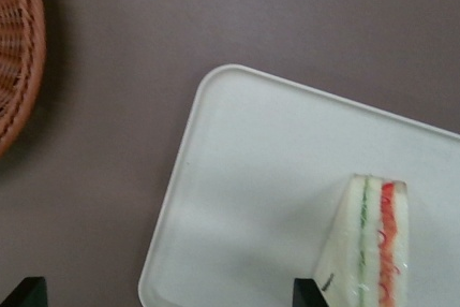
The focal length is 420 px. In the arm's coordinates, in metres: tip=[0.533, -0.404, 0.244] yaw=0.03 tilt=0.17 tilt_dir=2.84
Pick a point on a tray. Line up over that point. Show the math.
Tray: pixel (271, 149)
Spot straight below the gripper: (230, 178)
Error right in the picture ≈ 0.038 m
Error up in the picture ≈ 0.027 m
Picture right, in the arm's axes = (cos(yaw), sin(yaw)) = (cos(0.03), sin(0.03)) = (1.000, 0.030)
Picture up, in the arm's axes = (-sin(yaw), cos(yaw)) = (-0.030, 1.000)
Move = error right × picture right + error up × picture up = 0.038 × (1.000, 0.030) + 0.027 × (-0.030, 1.000) = (0.037, 0.028) m
Goal = tip + move = (0.533, -0.404) + (0.037, 0.028) = (0.570, -0.376) m
Length of the move = √(0.037² + 0.028²) = 0.046 m
Lined up before moving (within 0.02 m)? 0.046 ≥ 0.02, so no
